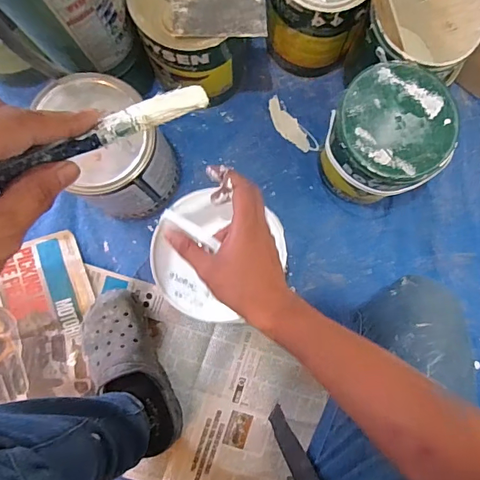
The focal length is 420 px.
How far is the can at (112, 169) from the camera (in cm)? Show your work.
Edge pixels: (78, 73), (142, 219)
True span: about 24.3 cm
Span in the image = sqrt((142 - 78)^2 + (219 - 73)^2) = 159 px
Distance from the camera = focal length * true span / span in the image = 420 * 24.3 / 159 = 64.2 cm
